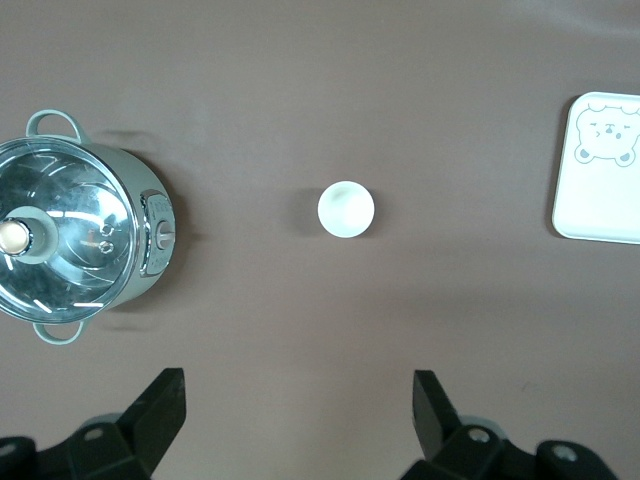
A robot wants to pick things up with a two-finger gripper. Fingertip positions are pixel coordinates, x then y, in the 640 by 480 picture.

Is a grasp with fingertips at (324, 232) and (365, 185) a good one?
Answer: Yes

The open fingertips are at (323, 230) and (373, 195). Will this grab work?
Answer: Yes

